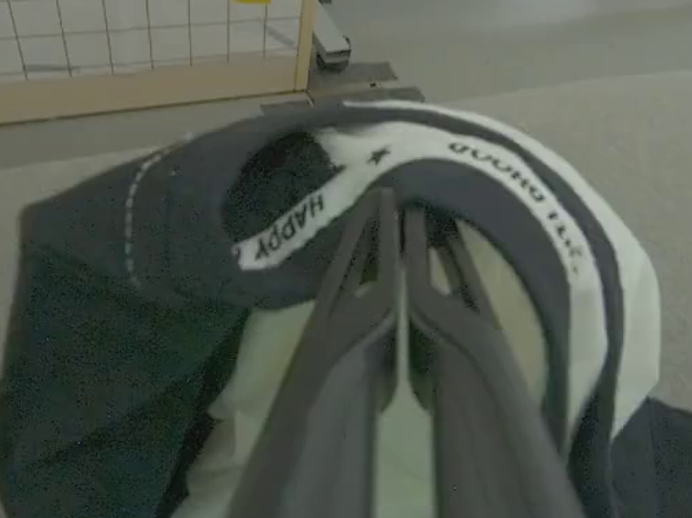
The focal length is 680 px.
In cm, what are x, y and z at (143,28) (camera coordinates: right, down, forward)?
(-25.0, -28.5, 80.4)

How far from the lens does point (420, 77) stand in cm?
104.4

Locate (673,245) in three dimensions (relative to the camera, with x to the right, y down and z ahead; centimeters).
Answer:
(18.7, -0.8, 37.8)

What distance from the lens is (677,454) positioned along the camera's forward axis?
11.34 inches

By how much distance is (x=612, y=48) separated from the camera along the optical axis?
1.166 metres

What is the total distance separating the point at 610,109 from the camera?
470 millimetres

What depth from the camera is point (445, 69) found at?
3.506ft

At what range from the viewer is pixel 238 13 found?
32.80 inches

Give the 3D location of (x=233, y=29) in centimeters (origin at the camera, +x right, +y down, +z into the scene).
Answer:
(-14.9, -30.1, 85.1)

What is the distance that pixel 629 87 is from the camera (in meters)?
0.501

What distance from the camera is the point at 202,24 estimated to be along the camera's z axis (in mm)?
828

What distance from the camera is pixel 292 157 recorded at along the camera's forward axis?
12.0 cm
